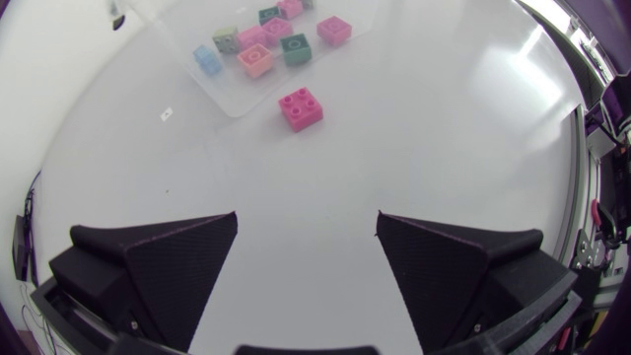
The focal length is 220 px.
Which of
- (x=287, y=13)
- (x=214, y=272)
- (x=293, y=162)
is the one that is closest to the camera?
(x=214, y=272)

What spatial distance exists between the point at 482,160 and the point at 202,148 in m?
0.301

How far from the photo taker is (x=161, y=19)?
0.385 metres

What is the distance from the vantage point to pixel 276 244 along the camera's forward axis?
0.588ft

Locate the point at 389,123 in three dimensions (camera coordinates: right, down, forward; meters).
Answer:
(0.083, -0.037, 0.210)

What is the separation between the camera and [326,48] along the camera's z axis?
0.844ft

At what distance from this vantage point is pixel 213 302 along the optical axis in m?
0.162

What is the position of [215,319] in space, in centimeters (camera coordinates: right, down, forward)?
(-8.4, 14.6, 15.6)

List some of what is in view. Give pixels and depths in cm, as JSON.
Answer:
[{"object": "pink brick", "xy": [300, 108], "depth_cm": 20.0}]

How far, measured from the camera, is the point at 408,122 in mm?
208

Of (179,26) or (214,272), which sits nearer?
(214,272)

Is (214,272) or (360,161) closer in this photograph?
(214,272)

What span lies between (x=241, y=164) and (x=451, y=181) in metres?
0.204

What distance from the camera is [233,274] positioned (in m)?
0.172

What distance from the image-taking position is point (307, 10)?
29.7cm

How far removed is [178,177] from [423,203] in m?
0.245

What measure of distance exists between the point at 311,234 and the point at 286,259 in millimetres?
30

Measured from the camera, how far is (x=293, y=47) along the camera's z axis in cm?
23.1
